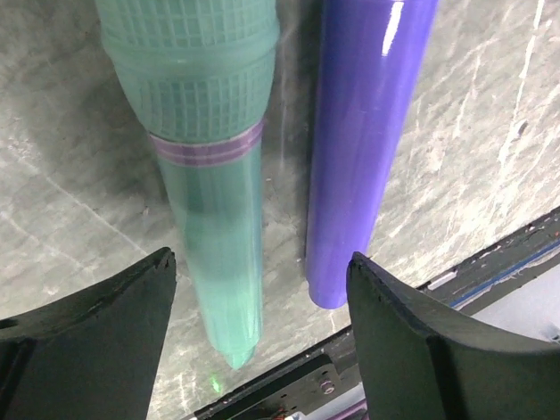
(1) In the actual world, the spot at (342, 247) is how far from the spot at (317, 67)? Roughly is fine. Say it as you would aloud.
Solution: Eight centimetres.
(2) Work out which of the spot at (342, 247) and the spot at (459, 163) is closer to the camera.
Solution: The spot at (342, 247).
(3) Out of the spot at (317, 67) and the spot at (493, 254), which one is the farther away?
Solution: The spot at (493, 254).
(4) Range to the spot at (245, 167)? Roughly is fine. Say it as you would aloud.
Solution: Twelve centimetres.
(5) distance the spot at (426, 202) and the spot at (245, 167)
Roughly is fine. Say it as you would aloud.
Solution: Seventeen centimetres.
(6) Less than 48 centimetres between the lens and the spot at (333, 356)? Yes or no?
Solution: Yes.
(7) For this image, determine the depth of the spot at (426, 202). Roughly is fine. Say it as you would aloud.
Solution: Twenty-five centimetres.
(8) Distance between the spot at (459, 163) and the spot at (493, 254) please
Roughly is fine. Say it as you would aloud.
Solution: Fifteen centimetres.
